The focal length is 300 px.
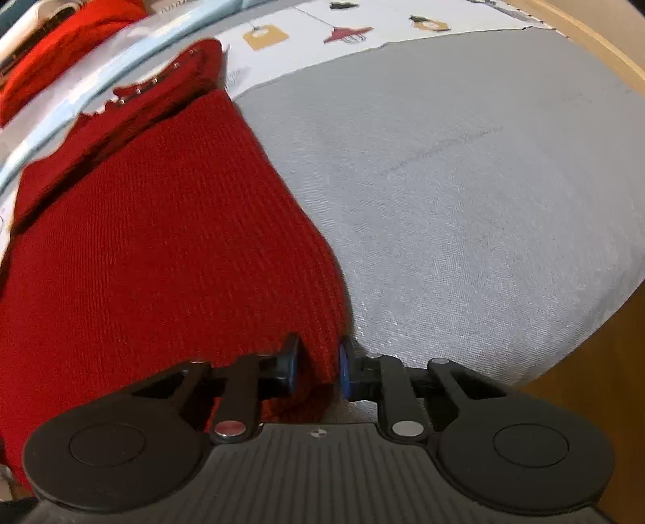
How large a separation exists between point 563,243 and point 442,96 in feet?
0.602

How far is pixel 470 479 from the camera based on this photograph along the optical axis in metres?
0.039

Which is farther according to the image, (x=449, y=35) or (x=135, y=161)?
(x=449, y=35)

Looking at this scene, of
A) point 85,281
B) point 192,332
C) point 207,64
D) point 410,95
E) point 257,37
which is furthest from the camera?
point 257,37

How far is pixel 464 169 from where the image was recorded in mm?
208

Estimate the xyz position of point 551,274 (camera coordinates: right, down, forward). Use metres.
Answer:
(0.158, 0.003, 0.162)

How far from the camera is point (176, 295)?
0.169 m

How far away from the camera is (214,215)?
0.191m

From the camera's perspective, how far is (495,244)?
0.586 ft

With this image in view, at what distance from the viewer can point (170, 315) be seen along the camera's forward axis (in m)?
0.164

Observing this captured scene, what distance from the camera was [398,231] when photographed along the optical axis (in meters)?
0.195

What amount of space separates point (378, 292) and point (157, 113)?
0.311m

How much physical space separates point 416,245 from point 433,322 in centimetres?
5.2

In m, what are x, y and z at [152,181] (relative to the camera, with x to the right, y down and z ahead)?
(-0.152, -0.081, 0.237)

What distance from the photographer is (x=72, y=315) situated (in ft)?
0.569

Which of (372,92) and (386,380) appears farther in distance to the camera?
(372,92)

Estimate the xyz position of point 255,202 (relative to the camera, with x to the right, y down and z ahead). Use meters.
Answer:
(-0.042, -0.045, 0.192)

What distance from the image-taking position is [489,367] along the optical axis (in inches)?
5.86

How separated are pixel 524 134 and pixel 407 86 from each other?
0.419ft

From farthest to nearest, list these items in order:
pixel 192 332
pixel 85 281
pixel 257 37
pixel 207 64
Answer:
1. pixel 257 37
2. pixel 207 64
3. pixel 85 281
4. pixel 192 332

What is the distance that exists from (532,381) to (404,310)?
9.6cm

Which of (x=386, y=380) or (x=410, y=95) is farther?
(x=410, y=95)

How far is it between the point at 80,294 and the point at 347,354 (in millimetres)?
210
